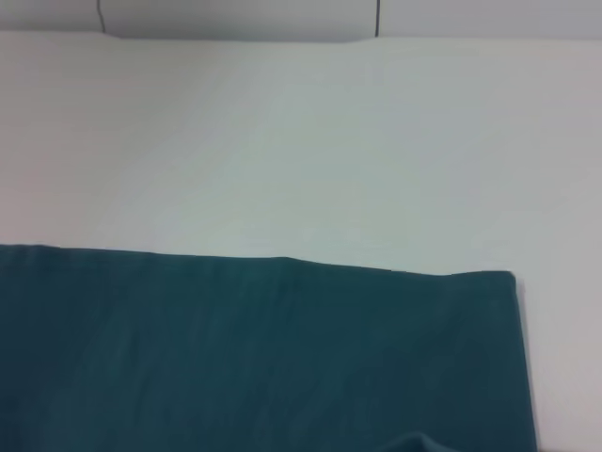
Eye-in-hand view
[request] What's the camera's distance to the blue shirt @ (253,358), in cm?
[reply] 35.2 cm
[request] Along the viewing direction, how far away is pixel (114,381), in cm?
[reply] 34.3 cm
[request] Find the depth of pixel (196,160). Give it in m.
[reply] 0.550 m
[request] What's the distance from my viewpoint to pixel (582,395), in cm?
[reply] 32.4 cm
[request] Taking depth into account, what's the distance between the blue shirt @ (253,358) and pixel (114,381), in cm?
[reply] 8.3 cm
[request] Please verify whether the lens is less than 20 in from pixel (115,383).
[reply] Yes
